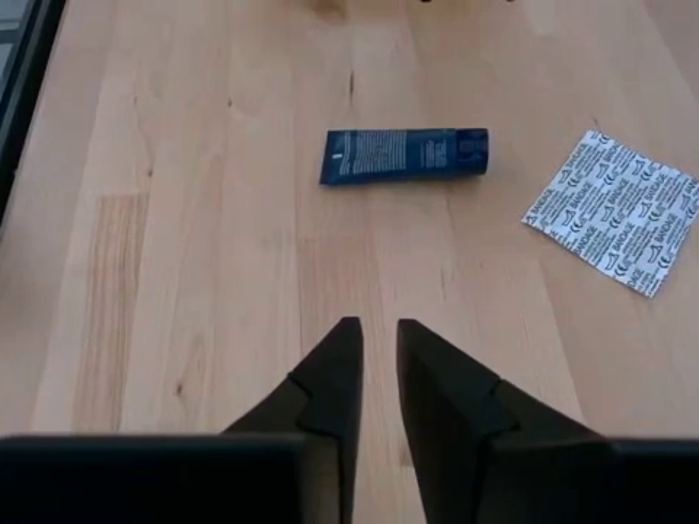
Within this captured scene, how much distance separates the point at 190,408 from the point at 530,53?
33.7cm

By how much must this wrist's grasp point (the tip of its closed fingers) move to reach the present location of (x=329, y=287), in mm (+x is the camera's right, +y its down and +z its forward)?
(-20, -4, 162)

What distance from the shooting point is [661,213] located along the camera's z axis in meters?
0.288

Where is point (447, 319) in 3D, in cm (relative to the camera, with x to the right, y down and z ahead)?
(5.4, 3.2, 26.2)

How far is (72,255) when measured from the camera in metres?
0.283

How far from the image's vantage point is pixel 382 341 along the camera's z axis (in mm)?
257

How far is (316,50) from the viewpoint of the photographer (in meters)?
0.357

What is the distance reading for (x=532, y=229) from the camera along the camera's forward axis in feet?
0.943

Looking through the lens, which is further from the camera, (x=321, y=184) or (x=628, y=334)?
(x=321, y=184)

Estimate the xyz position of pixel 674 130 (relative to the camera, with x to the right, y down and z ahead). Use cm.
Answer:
(21.9, -8.9, 32.0)

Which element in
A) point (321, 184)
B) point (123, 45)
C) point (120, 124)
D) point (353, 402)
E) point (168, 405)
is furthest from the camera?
point (123, 45)

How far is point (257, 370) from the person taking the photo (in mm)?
251

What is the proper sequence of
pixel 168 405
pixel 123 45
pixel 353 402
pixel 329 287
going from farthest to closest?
1. pixel 123 45
2. pixel 329 287
3. pixel 168 405
4. pixel 353 402

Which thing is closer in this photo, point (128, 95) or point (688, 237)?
point (688, 237)

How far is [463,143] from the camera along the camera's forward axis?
285 mm

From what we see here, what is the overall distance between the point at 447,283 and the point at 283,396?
21.5 centimetres

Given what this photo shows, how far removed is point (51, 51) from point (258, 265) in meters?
0.264

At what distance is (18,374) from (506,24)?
40.7cm

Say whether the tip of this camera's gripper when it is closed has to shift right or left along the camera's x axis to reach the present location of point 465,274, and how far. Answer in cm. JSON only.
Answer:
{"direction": "right", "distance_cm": 5.9}

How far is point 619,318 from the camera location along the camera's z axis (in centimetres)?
26.2

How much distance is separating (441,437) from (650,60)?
1.267 feet

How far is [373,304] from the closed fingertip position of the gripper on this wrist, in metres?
0.157

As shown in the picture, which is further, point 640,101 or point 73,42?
point 73,42

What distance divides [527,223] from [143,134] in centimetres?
26.2

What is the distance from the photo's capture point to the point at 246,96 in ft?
1.106

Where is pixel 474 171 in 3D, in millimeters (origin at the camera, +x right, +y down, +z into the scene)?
(75, -55, 286)

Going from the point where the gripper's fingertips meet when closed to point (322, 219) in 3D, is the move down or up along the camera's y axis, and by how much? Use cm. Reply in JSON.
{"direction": "up", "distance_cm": 4.5}
